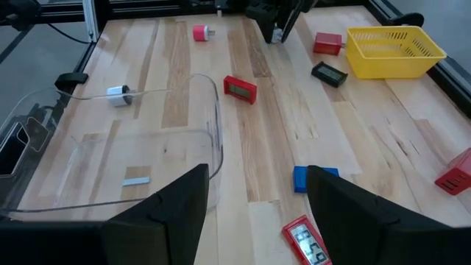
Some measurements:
Operator: Tell me how far the end effector's fingertips are from the blue block at pixel x=299, y=170. Give it in centimeters. No need to be exact.
Robot: 25 cm
